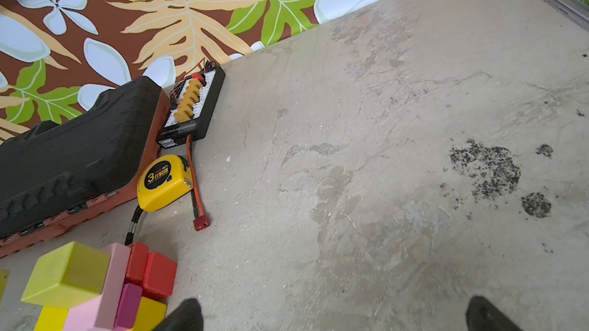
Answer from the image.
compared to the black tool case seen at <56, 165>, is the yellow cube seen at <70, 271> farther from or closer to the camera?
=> closer
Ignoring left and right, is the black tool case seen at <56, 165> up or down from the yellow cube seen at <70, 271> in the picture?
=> up
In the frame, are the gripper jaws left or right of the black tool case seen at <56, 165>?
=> right
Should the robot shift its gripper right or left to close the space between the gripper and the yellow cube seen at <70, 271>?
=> left
